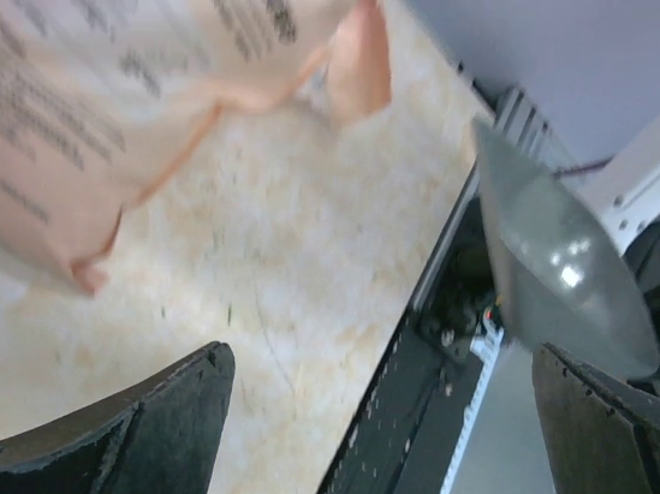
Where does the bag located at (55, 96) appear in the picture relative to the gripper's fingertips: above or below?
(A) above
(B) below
A
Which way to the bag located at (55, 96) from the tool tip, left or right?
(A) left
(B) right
A
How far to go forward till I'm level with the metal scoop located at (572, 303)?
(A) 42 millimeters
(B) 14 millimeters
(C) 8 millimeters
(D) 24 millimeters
A
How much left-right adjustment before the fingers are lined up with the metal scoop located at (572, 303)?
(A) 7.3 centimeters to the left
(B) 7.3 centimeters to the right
B
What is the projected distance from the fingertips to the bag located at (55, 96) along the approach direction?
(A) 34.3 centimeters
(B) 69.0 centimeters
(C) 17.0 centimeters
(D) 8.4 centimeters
C
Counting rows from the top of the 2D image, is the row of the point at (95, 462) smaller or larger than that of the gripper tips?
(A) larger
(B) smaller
A
